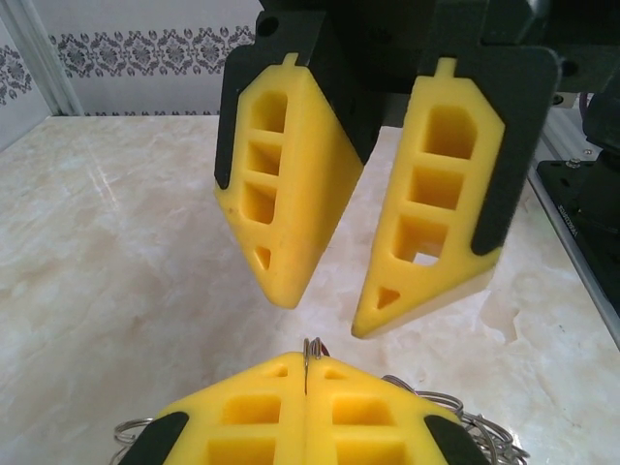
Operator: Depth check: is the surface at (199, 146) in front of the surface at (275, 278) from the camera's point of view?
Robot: No.
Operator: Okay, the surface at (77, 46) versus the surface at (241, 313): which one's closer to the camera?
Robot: The surface at (241, 313).
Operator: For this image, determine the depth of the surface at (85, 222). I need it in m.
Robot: 0.412 m.
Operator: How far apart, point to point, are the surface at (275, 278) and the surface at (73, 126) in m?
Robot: 0.643 m.
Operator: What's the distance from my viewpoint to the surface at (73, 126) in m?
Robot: 0.601 m.
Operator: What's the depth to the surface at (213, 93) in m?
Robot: 0.655 m.
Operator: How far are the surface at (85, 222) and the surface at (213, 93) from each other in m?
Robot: 0.345 m.
